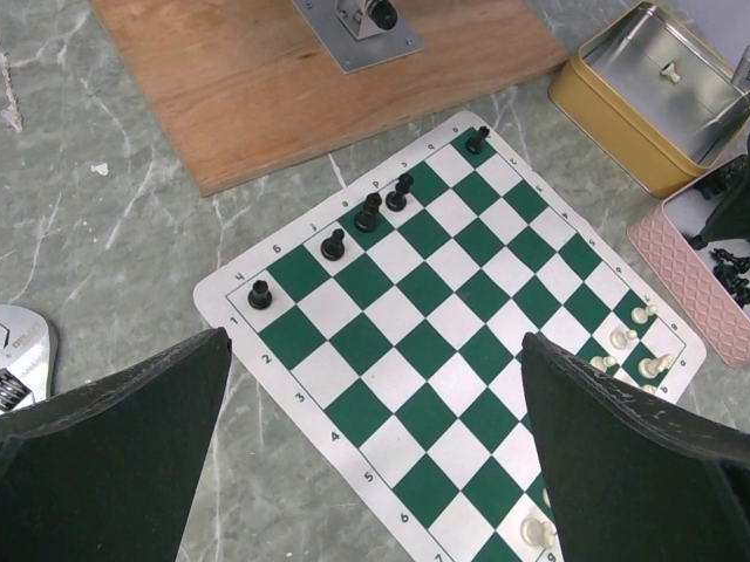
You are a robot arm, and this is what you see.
Q1. To increase the gap between the black chessmen located at (397, 196) and the black pawn located at (259, 297) by moving only the black chessmen located at (397, 196), do I sweep it left or right in the image?
A1. right

Q2. If the gripper were directly over the black chessmen located at (397, 196) but should be over the black pawn located at (259, 297), which way should it shift to correct the error, right or left?
A2. left

Q3. Cropping slivers off the image's lower edge, which object is lost sooner, the black pawn located at (259, 297) or the black chessmen located at (397, 196)?
A3. the black pawn

